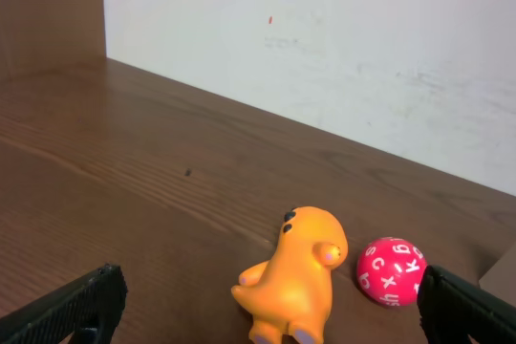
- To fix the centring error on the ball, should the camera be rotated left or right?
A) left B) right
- B
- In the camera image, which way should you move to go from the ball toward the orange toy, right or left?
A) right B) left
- B
